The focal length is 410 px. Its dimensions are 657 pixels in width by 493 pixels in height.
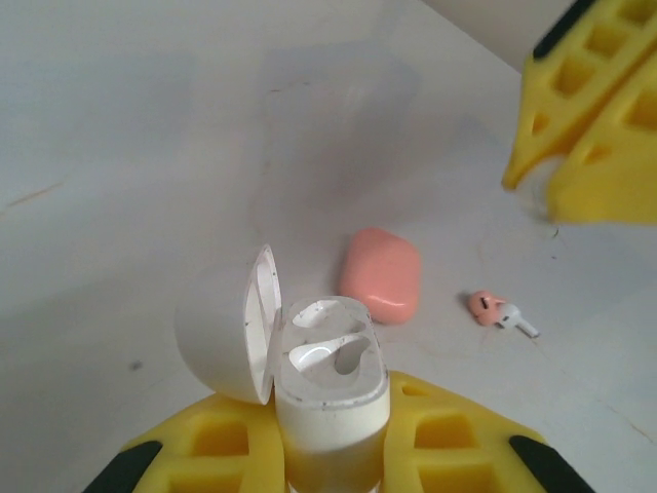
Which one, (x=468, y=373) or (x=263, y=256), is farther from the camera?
(x=468, y=373)

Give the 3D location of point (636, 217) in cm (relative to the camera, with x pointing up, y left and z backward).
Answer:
(0.8, -8.3, -10.8)

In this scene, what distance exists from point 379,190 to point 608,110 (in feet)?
0.671

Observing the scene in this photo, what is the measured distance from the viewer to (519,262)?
0.307 meters

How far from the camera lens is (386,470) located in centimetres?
5.7

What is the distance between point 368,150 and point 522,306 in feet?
0.546

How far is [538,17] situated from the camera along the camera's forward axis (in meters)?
0.619

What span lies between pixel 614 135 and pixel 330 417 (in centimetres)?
9.6

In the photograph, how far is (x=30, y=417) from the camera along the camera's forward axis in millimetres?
146

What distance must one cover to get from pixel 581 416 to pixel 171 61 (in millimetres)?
376

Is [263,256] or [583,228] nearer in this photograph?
[263,256]

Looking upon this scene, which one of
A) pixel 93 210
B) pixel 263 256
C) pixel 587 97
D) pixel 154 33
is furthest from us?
pixel 154 33

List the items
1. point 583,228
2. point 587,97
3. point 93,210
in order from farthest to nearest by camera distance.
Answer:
1. point 583,228
2. point 93,210
3. point 587,97

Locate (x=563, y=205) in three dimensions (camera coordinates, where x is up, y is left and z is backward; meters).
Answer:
(0.011, -0.063, -0.109)

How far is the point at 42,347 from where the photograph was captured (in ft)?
0.529

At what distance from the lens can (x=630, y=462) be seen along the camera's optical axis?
22.4cm

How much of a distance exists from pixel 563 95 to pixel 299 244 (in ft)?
0.517

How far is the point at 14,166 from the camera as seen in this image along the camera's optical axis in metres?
0.210

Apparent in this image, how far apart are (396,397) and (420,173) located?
11.25 inches

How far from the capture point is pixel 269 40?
0.398m

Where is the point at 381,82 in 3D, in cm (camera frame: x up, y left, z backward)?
(17.1, -5.5, -42.2)

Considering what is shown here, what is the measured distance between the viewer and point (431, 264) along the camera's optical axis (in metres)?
0.272

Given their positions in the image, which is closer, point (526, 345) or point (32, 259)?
point (32, 259)
